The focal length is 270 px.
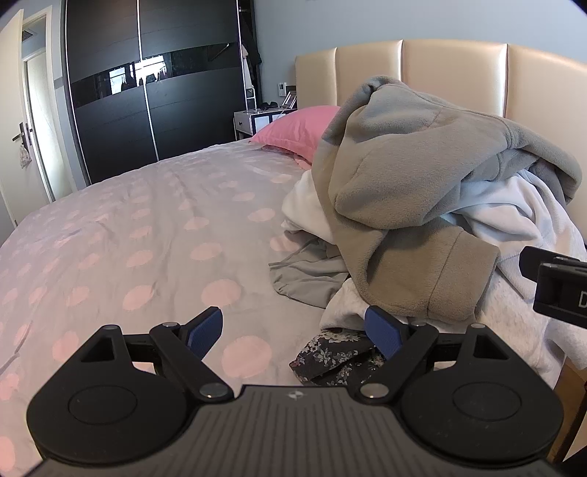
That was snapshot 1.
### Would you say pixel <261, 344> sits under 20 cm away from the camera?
No.

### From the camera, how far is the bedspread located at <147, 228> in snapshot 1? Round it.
Depth: 71 cm.

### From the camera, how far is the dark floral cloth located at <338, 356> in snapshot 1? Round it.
About 31 cm.

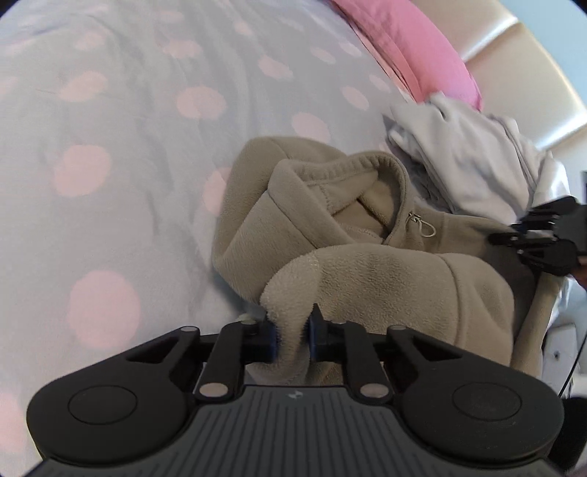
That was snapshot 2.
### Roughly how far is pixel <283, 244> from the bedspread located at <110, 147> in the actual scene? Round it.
23 cm or so.

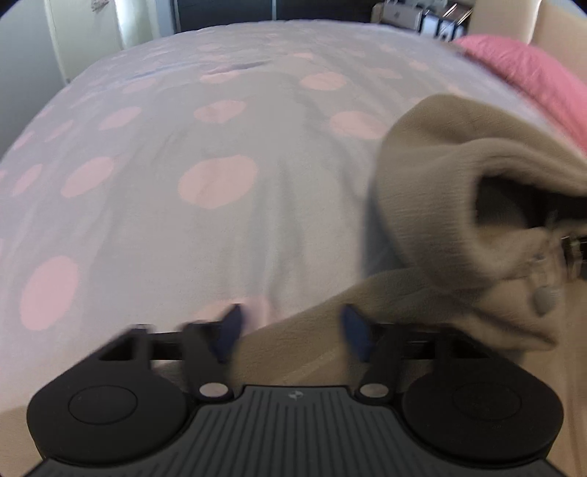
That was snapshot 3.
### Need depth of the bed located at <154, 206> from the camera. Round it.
Roughly 24 cm.

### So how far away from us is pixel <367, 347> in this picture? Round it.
9 cm or so.

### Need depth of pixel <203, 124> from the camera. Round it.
Roughly 33 cm from the viewpoint.

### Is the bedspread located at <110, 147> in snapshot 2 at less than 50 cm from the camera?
Yes.

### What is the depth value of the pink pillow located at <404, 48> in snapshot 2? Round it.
Approximately 67 cm.

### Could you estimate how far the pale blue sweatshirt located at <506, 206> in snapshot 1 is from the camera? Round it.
Depth: 27 cm.

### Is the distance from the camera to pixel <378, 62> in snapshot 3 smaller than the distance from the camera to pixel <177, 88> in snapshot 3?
No.

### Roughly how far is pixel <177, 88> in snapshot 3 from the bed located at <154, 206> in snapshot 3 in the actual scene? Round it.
~35 cm

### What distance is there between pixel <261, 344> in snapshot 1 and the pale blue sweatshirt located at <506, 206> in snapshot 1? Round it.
About 39 cm, straight-line.

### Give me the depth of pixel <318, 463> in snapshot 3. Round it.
Its depth is about 4 cm.

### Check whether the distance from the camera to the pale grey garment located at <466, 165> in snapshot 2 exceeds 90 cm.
No.

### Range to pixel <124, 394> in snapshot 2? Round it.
Estimated at 5 cm.

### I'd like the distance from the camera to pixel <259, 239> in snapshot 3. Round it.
The camera is 21 cm from pixel <259, 239> in snapshot 3.

